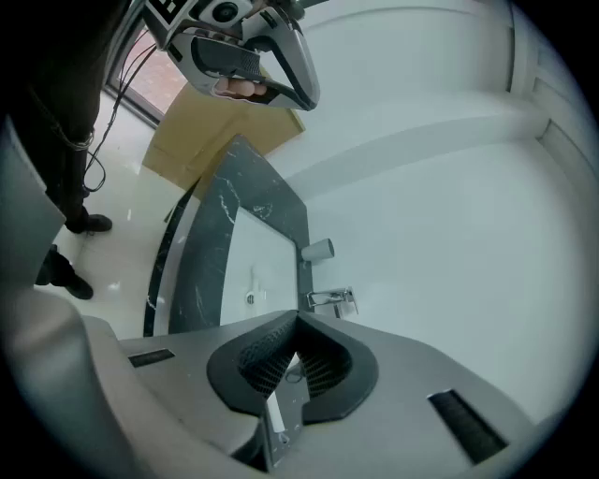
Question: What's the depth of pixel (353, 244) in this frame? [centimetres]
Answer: 62.7 cm.

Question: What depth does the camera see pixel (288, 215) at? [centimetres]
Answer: 62.5 cm.

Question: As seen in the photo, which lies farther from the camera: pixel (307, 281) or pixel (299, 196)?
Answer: Pixel (299, 196).

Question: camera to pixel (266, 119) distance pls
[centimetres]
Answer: 65.8 cm.

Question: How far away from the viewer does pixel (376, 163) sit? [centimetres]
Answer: 62.7 cm.

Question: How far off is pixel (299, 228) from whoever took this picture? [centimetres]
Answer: 68.0 cm.

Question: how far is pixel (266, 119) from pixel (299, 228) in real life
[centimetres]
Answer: 66.3 cm.

